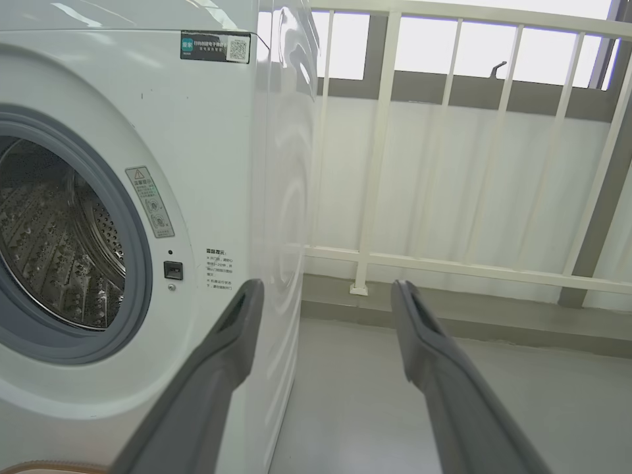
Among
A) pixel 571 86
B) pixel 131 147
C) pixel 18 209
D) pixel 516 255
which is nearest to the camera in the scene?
pixel 131 147

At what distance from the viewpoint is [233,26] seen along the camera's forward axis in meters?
0.284

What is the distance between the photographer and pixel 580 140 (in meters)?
1.054

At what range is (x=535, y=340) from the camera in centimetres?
117.0

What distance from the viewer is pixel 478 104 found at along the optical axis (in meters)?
1.073

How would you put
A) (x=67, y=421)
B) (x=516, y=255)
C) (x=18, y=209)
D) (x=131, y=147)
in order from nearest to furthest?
(x=131, y=147), (x=67, y=421), (x=18, y=209), (x=516, y=255)

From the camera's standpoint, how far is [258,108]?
30.9cm

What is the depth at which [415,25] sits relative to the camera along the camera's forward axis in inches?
39.94

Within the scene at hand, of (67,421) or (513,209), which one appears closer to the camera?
(67,421)

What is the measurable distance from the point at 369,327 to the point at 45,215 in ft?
3.187

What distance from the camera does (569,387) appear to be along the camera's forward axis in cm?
93.5

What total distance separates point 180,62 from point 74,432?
0.507 m

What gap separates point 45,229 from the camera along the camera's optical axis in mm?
604

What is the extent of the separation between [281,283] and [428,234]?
0.884m

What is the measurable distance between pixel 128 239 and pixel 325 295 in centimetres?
90.3

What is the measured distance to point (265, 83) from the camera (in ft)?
1.041

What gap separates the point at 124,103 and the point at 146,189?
0.088m

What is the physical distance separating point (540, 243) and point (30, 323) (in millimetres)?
1440

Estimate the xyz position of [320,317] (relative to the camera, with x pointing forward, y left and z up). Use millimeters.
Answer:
(1189, -12, -295)

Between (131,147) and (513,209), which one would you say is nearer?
(131,147)

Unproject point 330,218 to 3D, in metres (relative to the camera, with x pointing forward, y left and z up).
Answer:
(1.243, -0.050, 0.070)

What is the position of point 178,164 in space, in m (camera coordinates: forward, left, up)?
(0.320, 0.138, 0.072)

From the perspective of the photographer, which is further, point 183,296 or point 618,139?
point 618,139
